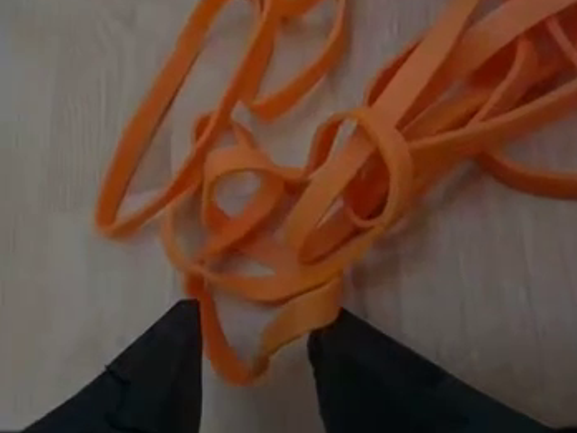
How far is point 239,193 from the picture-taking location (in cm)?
12.8

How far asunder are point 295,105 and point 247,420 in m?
0.07

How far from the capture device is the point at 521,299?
104mm

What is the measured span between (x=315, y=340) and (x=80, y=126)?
3.91 inches

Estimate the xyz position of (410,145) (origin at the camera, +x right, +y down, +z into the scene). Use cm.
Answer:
(2.2, -1.3, 10.4)

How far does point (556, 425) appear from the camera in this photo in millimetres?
97

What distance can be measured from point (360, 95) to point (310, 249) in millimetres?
38

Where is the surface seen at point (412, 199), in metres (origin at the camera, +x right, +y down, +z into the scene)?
(0.024, -0.003, 0.114)

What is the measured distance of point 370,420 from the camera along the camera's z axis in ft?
0.25

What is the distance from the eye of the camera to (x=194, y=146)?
0.436 ft

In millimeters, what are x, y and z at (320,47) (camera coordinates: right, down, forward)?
(7, -40, 133)

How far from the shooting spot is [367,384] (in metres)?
0.08

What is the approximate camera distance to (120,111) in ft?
0.49

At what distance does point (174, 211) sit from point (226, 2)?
60mm

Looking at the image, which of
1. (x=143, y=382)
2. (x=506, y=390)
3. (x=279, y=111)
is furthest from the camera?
(x=279, y=111)

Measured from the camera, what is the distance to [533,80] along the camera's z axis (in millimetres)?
107

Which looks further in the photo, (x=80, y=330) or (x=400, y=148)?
(x=80, y=330)

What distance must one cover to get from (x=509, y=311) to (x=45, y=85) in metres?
0.15

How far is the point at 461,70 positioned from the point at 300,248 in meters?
0.04

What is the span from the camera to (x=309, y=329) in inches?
4.28

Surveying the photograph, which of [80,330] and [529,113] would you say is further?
[80,330]

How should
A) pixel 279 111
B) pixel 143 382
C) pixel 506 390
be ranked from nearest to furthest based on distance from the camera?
pixel 143 382, pixel 506 390, pixel 279 111

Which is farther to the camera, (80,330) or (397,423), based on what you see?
(80,330)
